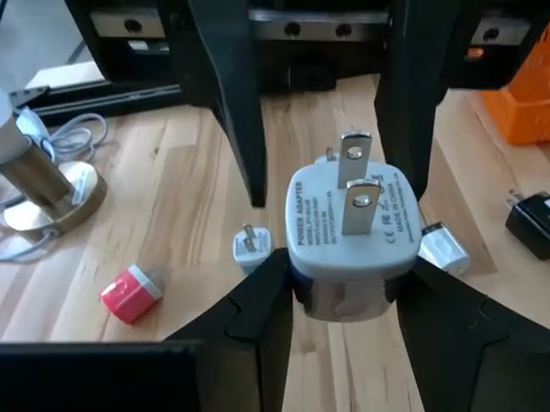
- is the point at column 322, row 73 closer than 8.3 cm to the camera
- no
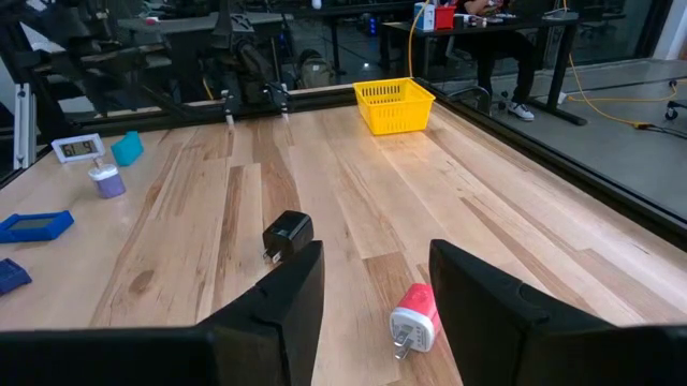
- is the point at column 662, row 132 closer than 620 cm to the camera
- yes
